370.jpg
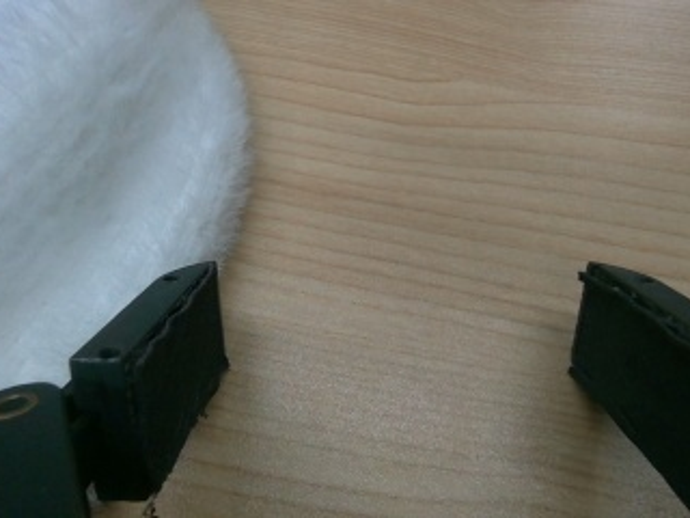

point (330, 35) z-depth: 15.8 centimetres.
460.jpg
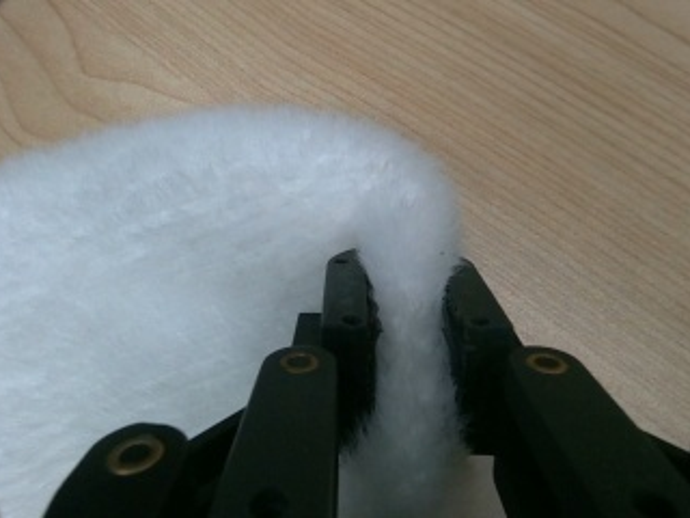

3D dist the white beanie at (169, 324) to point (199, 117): 6.5 centimetres.
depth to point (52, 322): 12.3 centimetres.
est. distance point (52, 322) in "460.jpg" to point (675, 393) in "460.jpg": 15.3 centimetres.
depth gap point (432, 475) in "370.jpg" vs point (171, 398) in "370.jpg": 2.2 centimetres.
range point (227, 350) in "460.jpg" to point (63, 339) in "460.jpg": 5.5 centimetres.
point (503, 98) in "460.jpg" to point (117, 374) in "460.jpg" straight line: 11.4 centimetres.
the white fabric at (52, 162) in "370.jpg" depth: 12.6 centimetres.
